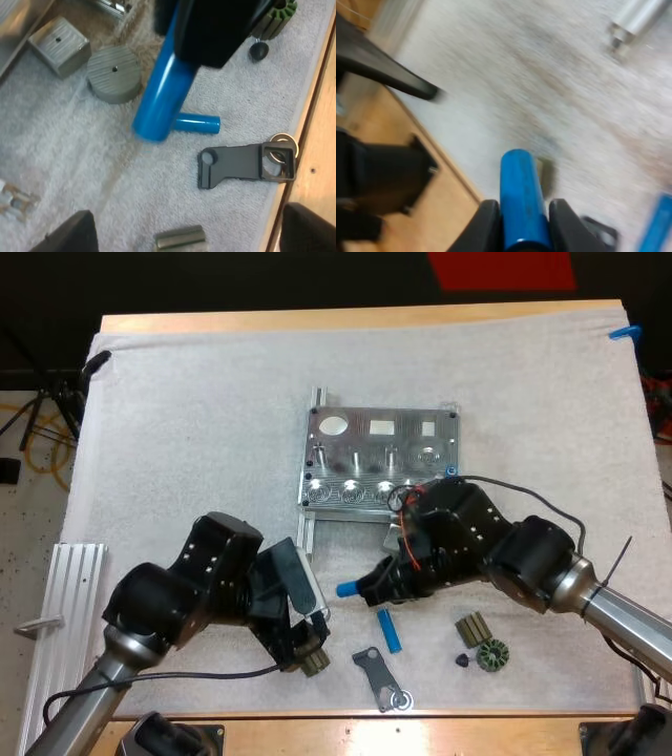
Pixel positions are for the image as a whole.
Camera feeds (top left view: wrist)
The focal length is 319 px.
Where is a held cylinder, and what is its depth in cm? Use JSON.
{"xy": [163, 89], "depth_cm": 13.4}
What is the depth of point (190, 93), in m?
0.33
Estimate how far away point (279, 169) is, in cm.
31.9
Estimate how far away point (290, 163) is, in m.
0.31
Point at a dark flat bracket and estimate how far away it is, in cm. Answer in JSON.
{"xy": [245, 163], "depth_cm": 30.5}
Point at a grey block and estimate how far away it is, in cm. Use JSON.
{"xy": [59, 45], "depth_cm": 29.6}
